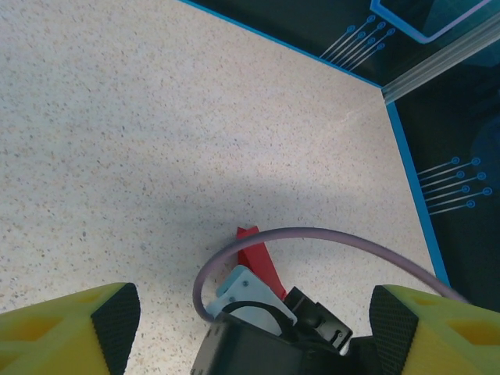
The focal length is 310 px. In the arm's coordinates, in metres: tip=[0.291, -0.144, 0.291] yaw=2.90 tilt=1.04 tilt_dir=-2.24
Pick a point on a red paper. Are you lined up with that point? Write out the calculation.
Red paper: at (258, 258)
Where the gripper would land if lowered vertically: (96, 315)
Gap right in the picture ≈ 0.175 m
Gap up in the picture ≈ 0.073 m
Picture right, in the arm's axes = (cos(yaw), sin(yaw)) = (cos(2.90), sin(2.90)) = (-0.971, 0.239)
Picture up, in the arm's axes = (-sin(yaw), cos(yaw)) = (-0.239, -0.971)
Move = gap right × picture right + gap up × picture up = 0.175 × (-0.971, 0.239) + 0.073 × (-0.239, -0.971) = (-0.187, -0.029) m
New position = tip + move = (0.291, -0.144) + (-0.187, -0.029) = (0.104, -0.173) m
Length of the move = √((-0.187)² + (-0.029)²) = 0.189 m
Lined up (within 0.02 m)? 0.189 ≥ 0.02, so no
